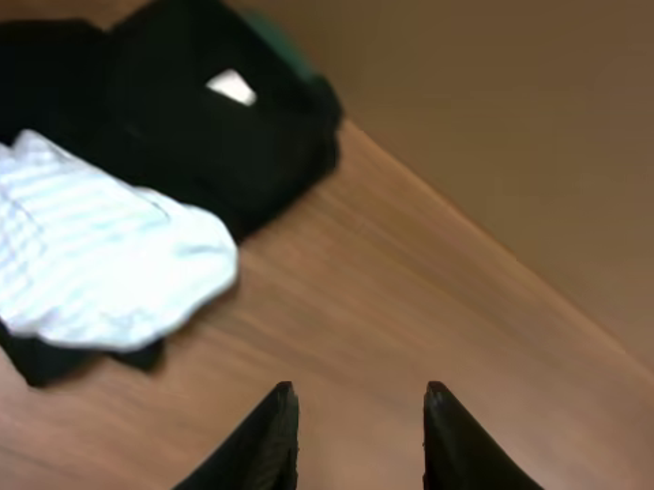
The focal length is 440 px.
does the spot at pixel <173, 470> sit further than 77 cm away from the lens
Write 1 for yes and 0 for no.
0
Which is farther out, the spot at pixel <236, 144> or the spot at pixel <108, 214>? Answer in a sentence.
Comparing the spot at pixel <108, 214> and the spot at pixel <236, 144>, the more distant object is the spot at pixel <236, 144>.
What distance is the spot at pixel <406, 266> from the camera at? Answer in a sentence.
The spot at pixel <406, 266> appears at a camera distance of 45.8 cm.
Need the closer of the spot at pixel <338, 42> and the spot at pixel <26, 129> to the camera. Answer in a sentence.
Looking at the spot at pixel <338, 42> and the spot at pixel <26, 129>, what sits nearer the lens is the spot at pixel <26, 129>.
Checking: how far is the spot at pixel <236, 144> from the spot at pixel <108, 214>? Answer in a sentence.
Measured in 3D, the distance from the spot at pixel <236, 144> to the spot at pixel <108, 214> is 10.9 cm.
Give the depth of the spot at pixel <612, 132> relative to the camera. Answer in a sentence.
Seen from the camera, the spot at pixel <612, 132> lies at a depth of 33.8 cm.
